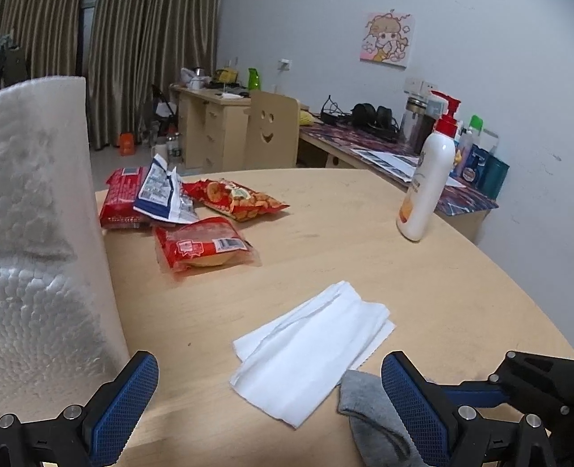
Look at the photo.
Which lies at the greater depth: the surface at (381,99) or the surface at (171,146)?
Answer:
surface at (171,146)
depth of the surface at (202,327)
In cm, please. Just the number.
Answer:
17.6
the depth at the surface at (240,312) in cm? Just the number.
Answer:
19.5
